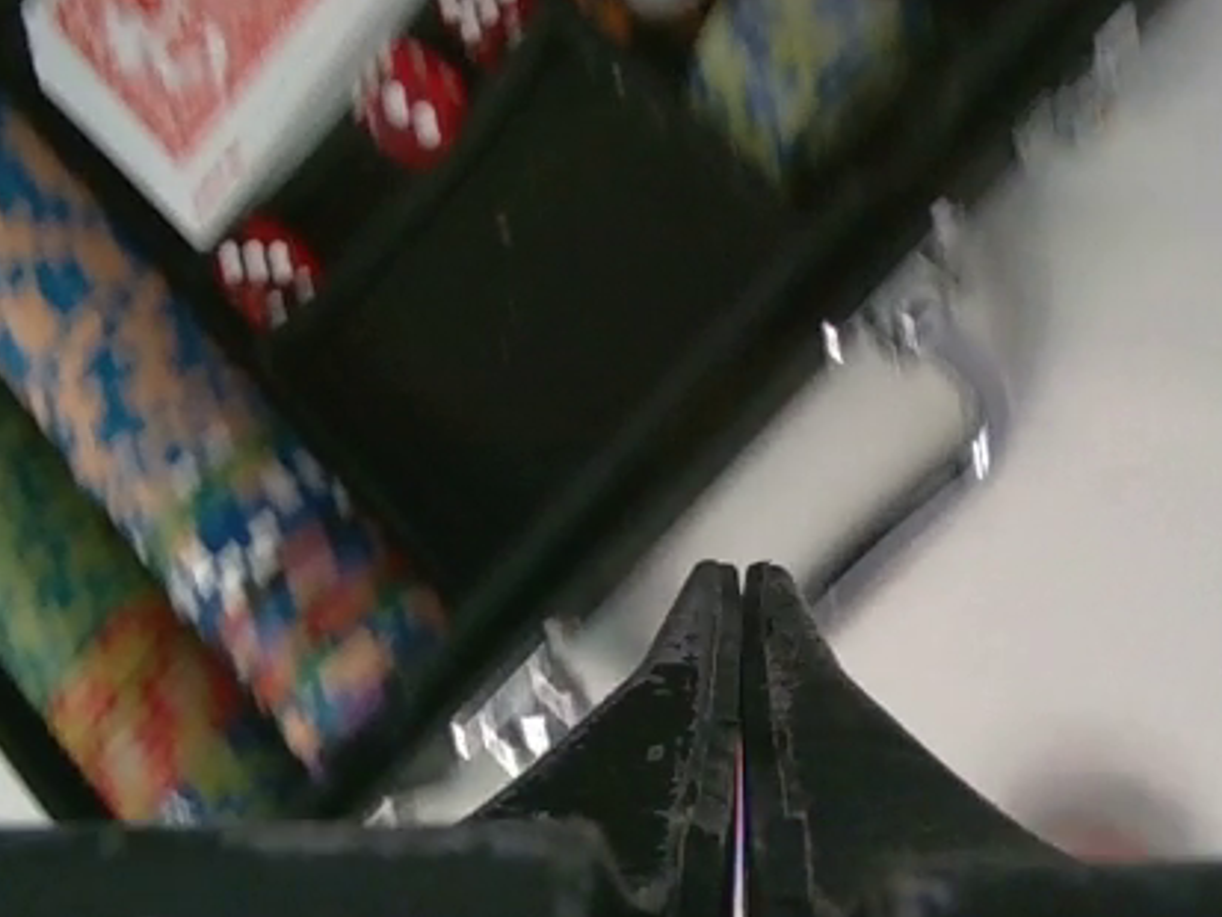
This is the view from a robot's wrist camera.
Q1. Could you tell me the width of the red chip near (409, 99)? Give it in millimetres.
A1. 22

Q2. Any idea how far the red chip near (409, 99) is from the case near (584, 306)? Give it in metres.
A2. 0.055

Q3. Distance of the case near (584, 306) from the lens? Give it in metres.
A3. 0.266

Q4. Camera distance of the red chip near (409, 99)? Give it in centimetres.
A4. 25.9

